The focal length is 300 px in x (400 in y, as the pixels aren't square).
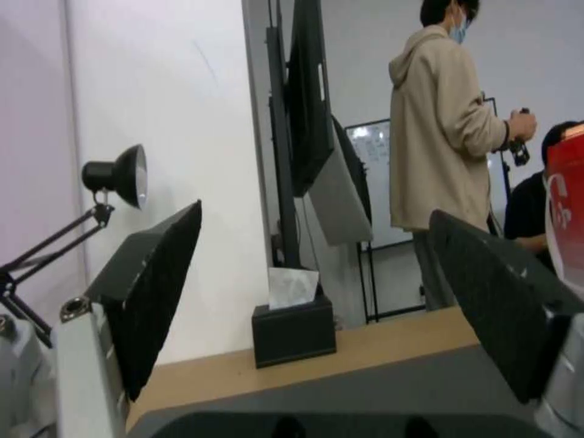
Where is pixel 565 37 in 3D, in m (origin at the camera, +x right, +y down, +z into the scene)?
(2.895, -1.426, 3.092)

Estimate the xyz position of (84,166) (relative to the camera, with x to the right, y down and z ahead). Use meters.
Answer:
(-0.495, -0.092, 0.705)

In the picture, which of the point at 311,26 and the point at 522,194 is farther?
the point at 522,194

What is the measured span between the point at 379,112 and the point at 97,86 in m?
2.718

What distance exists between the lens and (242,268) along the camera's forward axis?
89.0cm

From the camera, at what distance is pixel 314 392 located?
0.560 meters

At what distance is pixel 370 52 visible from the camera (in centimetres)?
312.1

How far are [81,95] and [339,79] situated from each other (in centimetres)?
262.0

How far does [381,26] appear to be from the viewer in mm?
3135

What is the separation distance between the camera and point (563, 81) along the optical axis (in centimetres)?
306.5

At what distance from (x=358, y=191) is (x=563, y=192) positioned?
1468 mm

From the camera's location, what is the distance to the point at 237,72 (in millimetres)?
920

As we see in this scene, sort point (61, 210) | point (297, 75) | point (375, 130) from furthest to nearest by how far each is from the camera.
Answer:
point (375, 130)
point (297, 75)
point (61, 210)

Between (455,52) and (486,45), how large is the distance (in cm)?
256.4

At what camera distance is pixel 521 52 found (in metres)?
3.101

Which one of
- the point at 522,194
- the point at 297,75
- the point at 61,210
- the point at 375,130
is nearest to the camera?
the point at 61,210

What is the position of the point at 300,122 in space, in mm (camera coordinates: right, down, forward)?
(36, -256, 1053)

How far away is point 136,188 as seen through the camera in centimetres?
69.9

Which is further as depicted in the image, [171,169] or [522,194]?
[522,194]

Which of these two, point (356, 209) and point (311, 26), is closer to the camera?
point (311, 26)

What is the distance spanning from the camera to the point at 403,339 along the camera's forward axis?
73.1cm

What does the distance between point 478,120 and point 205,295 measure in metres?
1.103

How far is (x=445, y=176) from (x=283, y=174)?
68.0cm
